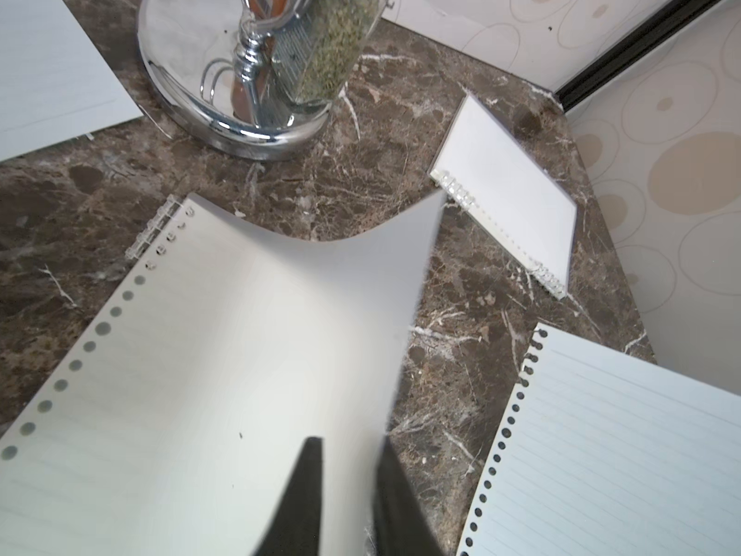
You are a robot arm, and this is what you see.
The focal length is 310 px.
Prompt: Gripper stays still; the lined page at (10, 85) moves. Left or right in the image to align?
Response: right

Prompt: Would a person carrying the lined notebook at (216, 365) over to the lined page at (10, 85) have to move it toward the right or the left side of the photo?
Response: left

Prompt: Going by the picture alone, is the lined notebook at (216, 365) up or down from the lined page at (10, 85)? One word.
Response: down

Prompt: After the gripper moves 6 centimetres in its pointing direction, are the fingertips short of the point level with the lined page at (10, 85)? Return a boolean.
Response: True

